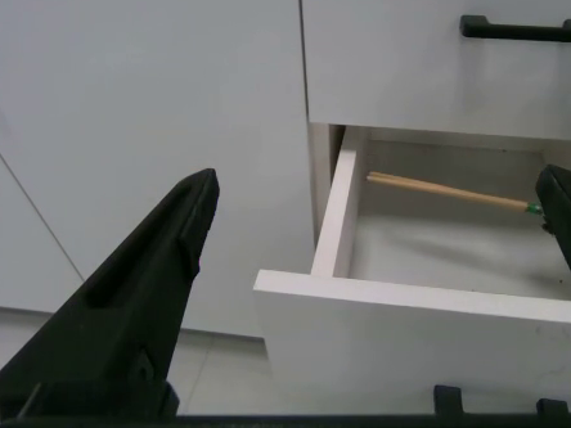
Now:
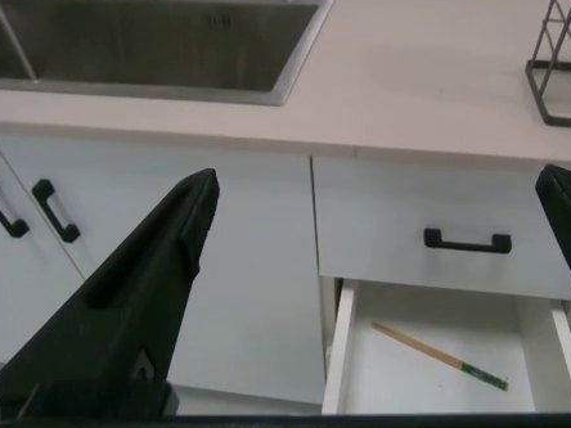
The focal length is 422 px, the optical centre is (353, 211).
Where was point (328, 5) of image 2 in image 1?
out of view
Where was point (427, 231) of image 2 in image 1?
[466, 18]
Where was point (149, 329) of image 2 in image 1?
on the gripper
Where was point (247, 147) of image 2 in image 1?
out of view
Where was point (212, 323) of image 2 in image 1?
hidden
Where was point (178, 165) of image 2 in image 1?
out of view
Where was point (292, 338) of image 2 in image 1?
[276, 236]
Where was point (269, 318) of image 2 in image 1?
[243, 202]
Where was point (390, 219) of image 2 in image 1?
out of view
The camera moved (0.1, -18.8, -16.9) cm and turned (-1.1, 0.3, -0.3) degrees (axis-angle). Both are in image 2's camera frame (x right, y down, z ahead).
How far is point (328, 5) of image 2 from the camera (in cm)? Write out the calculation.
Same point in image 1: out of view, so can't triangulate
Depth by eye ≈ 76.4 cm
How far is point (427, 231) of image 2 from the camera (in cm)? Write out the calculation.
Same point in image 1: (466, 18)
Lens distortion: small
Corrected for the turn = (466, 18) rotated by (1.1, -0.3, 0.3) degrees = (466, 9)
Parallax in y = 9 - 231 = -222 px
Pixels from centre = 9 - 211 = -202 px
Depth = (focal length · move down - pixels from centre · move ahead) / parallax = (422 · (-18.8) - (-202) · (-16.9)) / (-222) = (-7933.6 - 3413.8) / (-222) = -11347.4 / (-222) = 51.1 cm
